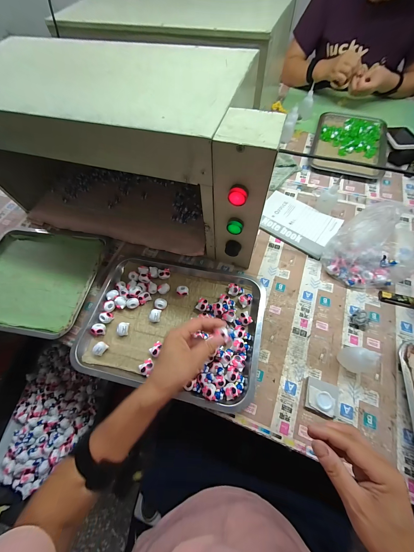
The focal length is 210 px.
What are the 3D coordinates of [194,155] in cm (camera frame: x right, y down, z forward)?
(-1.6, -16.4, 28.6)

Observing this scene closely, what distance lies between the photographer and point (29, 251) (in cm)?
53.4

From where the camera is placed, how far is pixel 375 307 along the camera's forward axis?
0.433m

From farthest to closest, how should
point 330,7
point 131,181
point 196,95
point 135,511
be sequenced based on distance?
point 330,7, point 131,181, point 135,511, point 196,95

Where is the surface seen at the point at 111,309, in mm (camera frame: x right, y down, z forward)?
(-200, 70, 437)

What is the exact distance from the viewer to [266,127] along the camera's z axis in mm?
263

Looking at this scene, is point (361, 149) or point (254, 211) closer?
point (254, 211)

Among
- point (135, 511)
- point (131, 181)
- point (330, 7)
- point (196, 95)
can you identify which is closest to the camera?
point (196, 95)

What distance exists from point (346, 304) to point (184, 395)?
37.4cm

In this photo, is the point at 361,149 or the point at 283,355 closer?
the point at 283,355

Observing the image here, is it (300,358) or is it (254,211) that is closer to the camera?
(254,211)

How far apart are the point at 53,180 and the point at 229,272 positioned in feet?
1.928

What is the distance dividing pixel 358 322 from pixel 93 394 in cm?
66.0

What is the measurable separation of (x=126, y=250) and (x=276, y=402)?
45.8cm

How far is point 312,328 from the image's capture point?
42.0 centimetres

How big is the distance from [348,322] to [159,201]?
1.768 ft

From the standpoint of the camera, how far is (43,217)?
0.601 metres

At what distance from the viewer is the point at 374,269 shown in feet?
1.494

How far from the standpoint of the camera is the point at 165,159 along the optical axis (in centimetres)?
31.5

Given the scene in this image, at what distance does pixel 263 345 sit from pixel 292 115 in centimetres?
71.0

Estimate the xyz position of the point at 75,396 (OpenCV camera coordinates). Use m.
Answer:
(-0.357, 0.327, 0.568)

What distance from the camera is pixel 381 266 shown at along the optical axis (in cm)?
45.2

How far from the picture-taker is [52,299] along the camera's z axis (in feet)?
1.535
